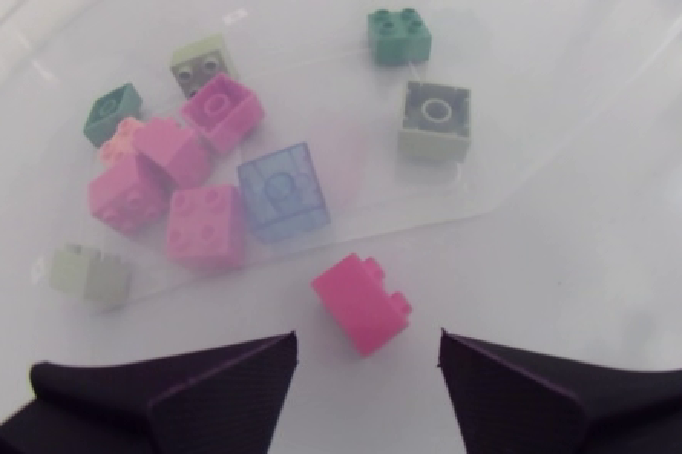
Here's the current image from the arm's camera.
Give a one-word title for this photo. Bricks
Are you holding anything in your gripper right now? No, my gripper is open and isn't holding anything.
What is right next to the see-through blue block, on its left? A pink block with its studs showing is just to the left of the see-through blue block.
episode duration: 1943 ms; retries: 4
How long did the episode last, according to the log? 1943 ms
What's the pink brick at (362, 304)'s width? (in inches) 0.8 inches
